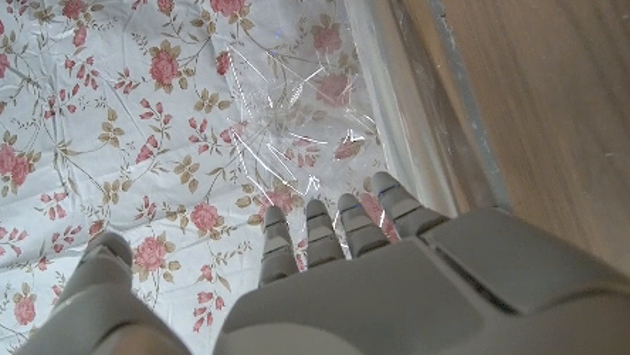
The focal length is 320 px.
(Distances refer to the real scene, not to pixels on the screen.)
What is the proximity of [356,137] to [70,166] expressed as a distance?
55.3 cm

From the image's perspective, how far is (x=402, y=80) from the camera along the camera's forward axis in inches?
11.57

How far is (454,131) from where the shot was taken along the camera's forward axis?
0.942ft

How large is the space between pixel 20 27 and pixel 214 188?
555 millimetres

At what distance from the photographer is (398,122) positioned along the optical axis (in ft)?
0.931

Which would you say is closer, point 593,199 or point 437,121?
point 593,199

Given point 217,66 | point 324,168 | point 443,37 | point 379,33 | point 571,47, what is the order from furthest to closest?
point 217,66, point 324,168, point 379,33, point 443,37, point 571,47

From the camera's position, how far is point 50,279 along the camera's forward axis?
21.12 inches

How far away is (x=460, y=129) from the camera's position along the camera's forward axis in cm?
28.3

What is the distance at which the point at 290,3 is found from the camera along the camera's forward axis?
23.07 inches

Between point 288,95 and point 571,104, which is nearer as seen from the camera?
point 571,104

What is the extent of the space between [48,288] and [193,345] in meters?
0.308

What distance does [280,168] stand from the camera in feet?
1.782

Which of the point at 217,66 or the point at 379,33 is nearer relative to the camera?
the point at 379,33

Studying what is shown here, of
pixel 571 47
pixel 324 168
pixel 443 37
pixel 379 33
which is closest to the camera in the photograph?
pixel 571 47

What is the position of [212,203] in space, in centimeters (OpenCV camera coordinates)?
(-18.4, 4.3, 53.9)

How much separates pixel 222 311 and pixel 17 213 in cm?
46.4

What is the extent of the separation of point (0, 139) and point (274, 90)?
59.2cm

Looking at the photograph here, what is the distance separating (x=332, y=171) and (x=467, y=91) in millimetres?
295

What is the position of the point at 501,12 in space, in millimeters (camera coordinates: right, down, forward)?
(104, -86, 196)

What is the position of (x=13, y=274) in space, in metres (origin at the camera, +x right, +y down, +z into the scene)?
(-0.589, 0.175, 0.543)

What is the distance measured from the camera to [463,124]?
0.277 meters

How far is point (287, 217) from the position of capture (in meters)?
0.525
